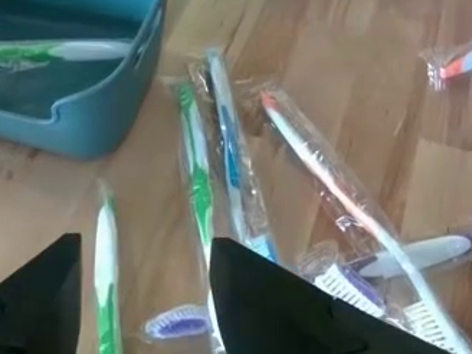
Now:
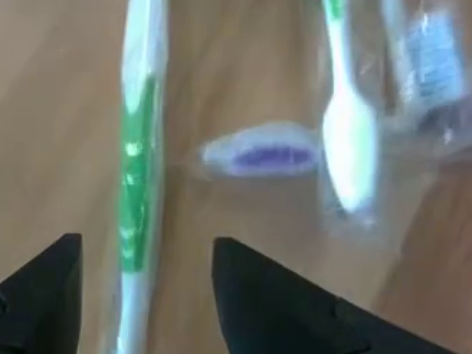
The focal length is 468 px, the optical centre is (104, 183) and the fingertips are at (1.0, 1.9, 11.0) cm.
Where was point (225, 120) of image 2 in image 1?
[157, 304]
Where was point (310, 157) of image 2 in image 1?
[203, 323]
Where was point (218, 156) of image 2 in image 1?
[153, 328]
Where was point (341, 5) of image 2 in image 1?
[209, 236]
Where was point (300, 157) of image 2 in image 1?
[197, 324]
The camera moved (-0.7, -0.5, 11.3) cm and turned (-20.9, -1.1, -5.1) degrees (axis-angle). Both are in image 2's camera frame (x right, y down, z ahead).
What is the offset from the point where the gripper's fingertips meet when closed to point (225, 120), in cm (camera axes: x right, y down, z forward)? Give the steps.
Match in image 1: (157, 304)
Lens distortion: small
Without the rotation = (157, 304) rotated by (20.9, 1.1, 5.1) degrees = (161, 135)
Parallax in x = 161 − 225 = -64 px
Pixels from centre = 161 − 104 = 57 px
Depth = (focal length × move right − pixels from centre × move ahead) / parallax = (468 × (-0.7) − 57 × 11.3) / (-64) = (-327.6 − 644.1) / (-64) = -971.7 / (-64) = 15.2 cm
Right of the camera = (x − centre x) × depth / focal length = (225 − 104) × 15.2 / 468 = 3.9 cm
Down from the camera = (y − centre y) × depth / focal length = (120 − 183) × 15.2 / 468 = -2.0 cm
From the fingertips = (right, down, depth) − fingertips = (3.9, -2.0, 15.2) − (1.0, 1.9, 11.0) = (2.9, -3.9, 4.2) cm
Would the fingertips close on that exact spot? no
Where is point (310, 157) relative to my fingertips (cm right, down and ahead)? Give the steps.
Match in image 1: (203, 323)
Lens distortion: small
Without the rotation = (203, 323) rotated by (20.9, 1.1, 5.1) degrees = (203, 157)
Parallax in x = 203 − 310 = -107 px
Pixels from centre = 203 − 104 = 99 px
Depth = (focal length × move right − pixels from centre × move ahead) / parallax = (468 × (-0.7) − 99 × 11.3) / (-107) = (-327.6 − 1118.7) / (-107) = -1446.3 / (-107) = 13.5 cm
Right of the camera = (x − centre x) × depth / focal length = (310 − 104) × 13.5 / 468 = 5.9 cm
Down from the camera = (y − centre y) × depth / focal length = (157 − 183) × 13.5 / 468 = -0.8 cm
From the fingertips = (right, down, depth) − fingertips = (5.9, -0.8, 13.5) − (1.0, 1.9, 11.0) = (4.9, -2.7, 2.5) cm
Would the fingertips close on that exact spot? no
